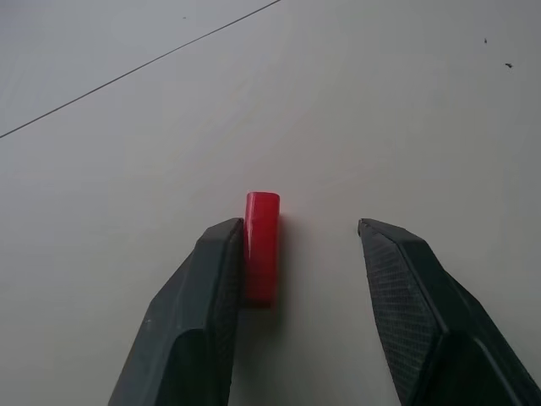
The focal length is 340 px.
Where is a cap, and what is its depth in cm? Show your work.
Position in the image: (260, 247)
Opposite edges: (261, 192), (261, 307)
Size in the image = 307 - 192 = 115 px
Physical size ~ 3.4 cm
Depth = focal length * physical size / size in the image = 340 * 3.4 / 115 = 10.1 cm
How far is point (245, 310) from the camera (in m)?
0.088
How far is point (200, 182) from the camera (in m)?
0.113
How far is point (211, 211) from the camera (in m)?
0.106
